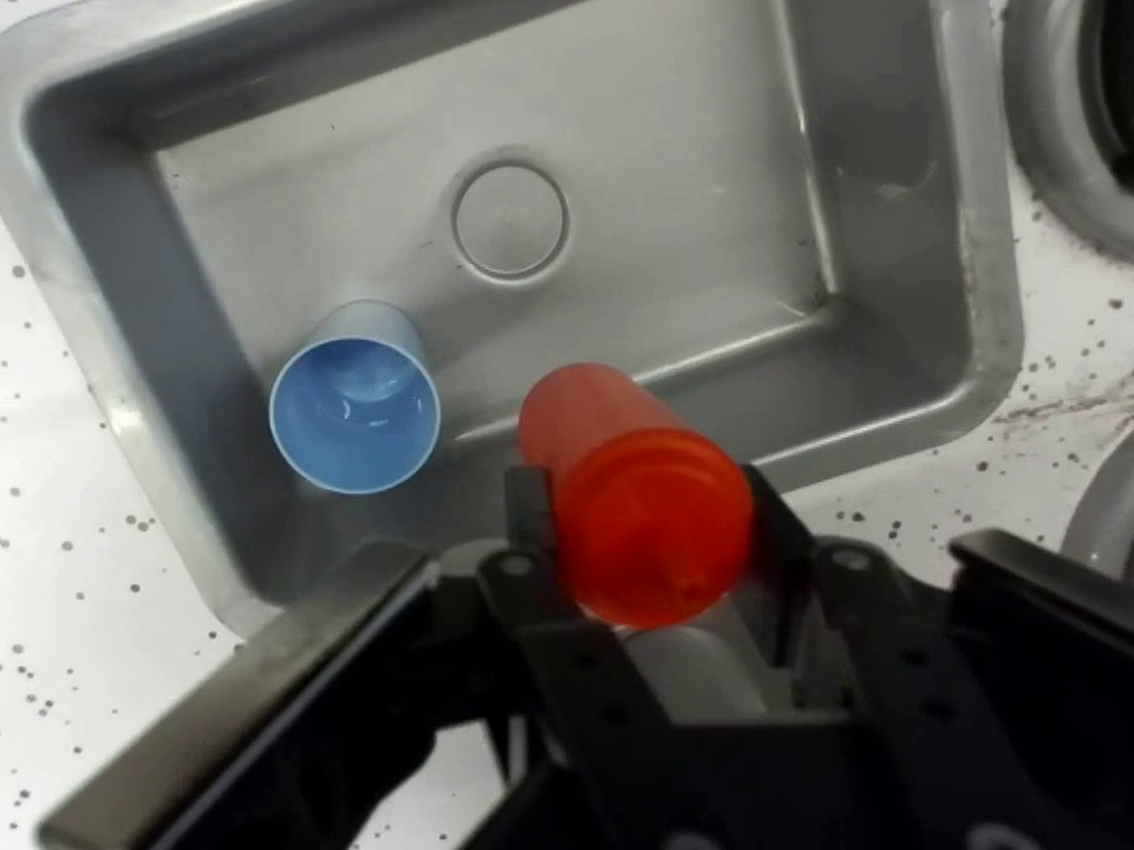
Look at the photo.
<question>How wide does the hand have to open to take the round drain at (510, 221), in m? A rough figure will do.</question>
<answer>Approximately 0.04 m</answer>
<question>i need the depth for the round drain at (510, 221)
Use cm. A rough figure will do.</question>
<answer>Approximately 30 cm</answer>
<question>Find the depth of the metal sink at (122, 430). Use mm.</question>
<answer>Approximately 240 mm</answer>
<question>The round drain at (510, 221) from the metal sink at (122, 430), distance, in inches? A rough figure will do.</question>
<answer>Approximately 6 in</answer>
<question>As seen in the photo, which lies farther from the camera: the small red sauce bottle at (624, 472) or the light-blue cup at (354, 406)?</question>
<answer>The light-blue cup</answer>
